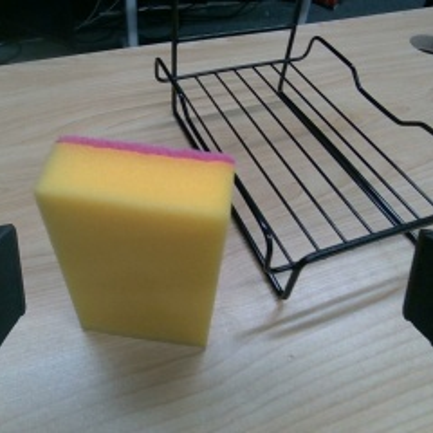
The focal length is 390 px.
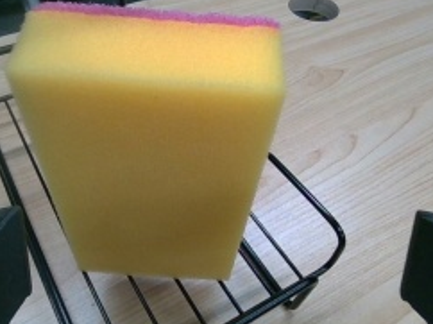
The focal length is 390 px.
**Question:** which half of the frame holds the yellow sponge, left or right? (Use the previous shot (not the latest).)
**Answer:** left

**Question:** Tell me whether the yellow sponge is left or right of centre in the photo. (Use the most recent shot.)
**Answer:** left

